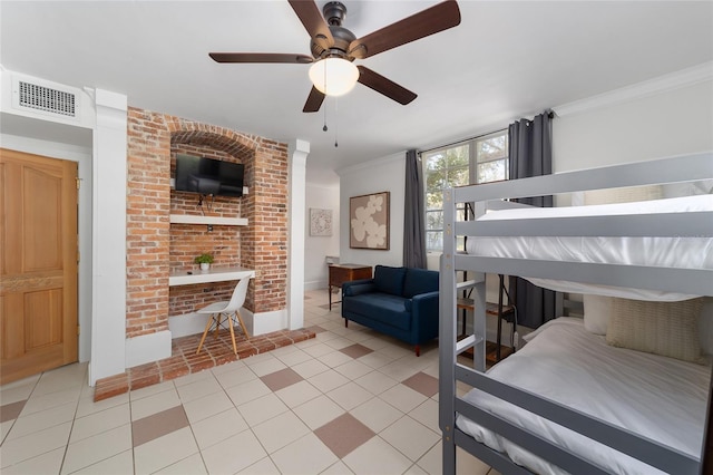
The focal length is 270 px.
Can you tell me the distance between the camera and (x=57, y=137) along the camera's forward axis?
2.62 m

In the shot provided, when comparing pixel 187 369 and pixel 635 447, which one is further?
pixel 187 369

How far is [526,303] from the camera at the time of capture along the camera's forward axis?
2.94 metres

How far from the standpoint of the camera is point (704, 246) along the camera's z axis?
34.6 inches

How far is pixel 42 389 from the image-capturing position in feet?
7.80

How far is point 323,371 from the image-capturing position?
107 inches

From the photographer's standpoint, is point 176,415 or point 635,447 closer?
point 635,447

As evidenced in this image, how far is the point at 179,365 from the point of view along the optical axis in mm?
2725

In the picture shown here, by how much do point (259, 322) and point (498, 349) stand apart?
2816mm

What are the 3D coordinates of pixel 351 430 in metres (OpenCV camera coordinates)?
(-0.04, 1.37, 1.92)

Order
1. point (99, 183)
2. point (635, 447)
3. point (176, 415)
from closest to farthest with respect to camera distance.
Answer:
1. point (635, 447)
2. point (176, 415)
3. point (99, 183)

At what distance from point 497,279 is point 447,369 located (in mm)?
2240

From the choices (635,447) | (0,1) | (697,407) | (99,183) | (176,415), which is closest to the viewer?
(635,447)

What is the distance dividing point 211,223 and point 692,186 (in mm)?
4447

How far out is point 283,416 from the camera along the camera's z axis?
2.06m

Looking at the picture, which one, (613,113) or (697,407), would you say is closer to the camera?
(697,407)

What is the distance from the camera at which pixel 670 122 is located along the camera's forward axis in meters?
2.26

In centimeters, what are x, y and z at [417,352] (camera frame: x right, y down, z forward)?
(68, 130, 306)

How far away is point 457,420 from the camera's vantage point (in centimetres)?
142

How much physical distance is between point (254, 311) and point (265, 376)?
1087mm

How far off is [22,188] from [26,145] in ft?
1.37

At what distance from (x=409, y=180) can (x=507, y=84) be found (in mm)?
1900

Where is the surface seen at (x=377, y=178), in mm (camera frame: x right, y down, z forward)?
(361, -1025, 4770)
